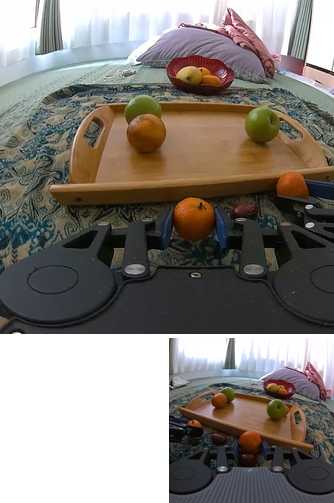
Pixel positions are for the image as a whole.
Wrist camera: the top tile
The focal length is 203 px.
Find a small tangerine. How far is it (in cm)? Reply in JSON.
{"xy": [193, 218], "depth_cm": 12.4}
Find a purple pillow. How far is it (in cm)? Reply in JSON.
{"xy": [205, 49], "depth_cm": 90.0}
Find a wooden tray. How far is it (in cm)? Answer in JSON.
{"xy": [196, 165], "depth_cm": 25.7}
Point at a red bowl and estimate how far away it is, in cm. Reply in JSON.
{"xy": [191, 87], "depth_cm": 54.9}
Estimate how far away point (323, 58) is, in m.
1.238
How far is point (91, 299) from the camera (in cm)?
4.1
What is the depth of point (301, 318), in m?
0.035
